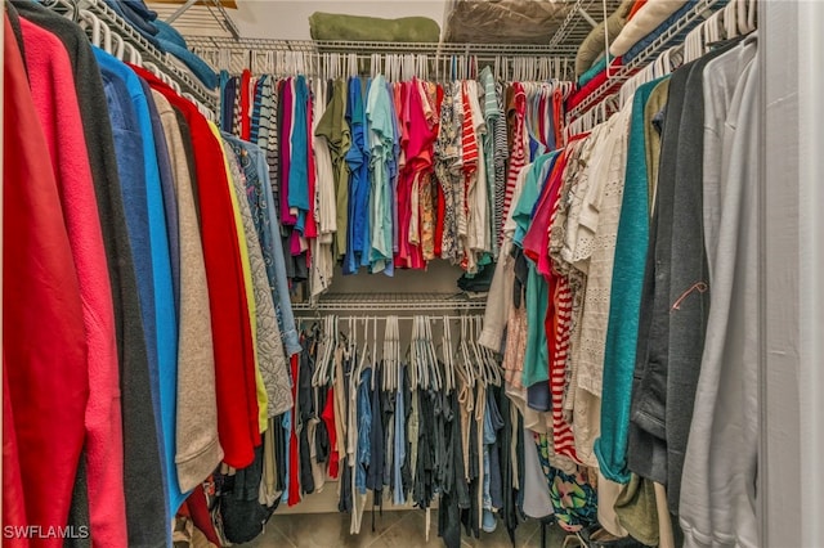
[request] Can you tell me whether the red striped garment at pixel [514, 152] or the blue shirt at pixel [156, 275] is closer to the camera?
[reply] It's the blue shirt.
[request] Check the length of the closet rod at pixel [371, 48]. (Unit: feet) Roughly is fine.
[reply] My estimate is 5 ft.
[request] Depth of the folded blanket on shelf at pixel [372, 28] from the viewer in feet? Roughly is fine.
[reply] 6 ft or so.
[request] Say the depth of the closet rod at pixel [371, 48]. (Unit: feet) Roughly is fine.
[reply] Roughly 6 ft.
